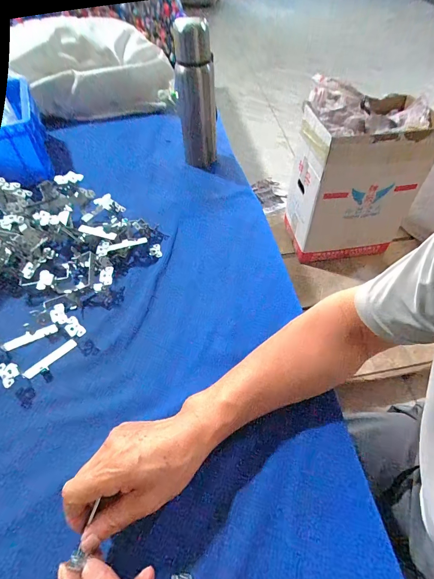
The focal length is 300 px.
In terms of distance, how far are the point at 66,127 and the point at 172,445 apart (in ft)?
2.887

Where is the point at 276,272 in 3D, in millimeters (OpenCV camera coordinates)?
(100, -28, 512)

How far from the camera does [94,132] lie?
2.677 ft

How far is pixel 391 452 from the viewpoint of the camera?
41.9 centimetres

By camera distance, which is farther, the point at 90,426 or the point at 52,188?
the point at 52,188

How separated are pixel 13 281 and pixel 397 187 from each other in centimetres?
115.5

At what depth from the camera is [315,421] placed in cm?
35.1

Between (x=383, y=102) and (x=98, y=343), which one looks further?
(x=383, y=102)

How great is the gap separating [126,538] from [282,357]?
0.229 meters

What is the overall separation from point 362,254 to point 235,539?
123.0cm

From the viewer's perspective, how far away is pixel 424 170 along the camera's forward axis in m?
1.040

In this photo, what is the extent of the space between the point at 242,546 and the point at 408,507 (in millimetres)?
231

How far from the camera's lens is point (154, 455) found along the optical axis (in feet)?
0.884

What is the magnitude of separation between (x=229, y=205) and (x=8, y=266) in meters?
0.391

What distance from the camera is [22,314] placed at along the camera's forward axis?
0.454 metres

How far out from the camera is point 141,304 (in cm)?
46.9

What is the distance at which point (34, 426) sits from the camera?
1.174 feet

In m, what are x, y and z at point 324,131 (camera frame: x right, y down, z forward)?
(0.338, -0.494, 0.950)

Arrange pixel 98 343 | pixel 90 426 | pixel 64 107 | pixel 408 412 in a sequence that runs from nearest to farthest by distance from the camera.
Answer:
1. pixel 90 426
2. pixel 98 343
3. pixel 408 412
4. pixel 64 107

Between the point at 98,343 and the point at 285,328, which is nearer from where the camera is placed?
the point at 285,328

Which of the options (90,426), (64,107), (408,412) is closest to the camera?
(90,426)

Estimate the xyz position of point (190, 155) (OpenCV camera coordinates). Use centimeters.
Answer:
(-6.1, -30.7, 69.6)

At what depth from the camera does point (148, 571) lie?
0.254 metres
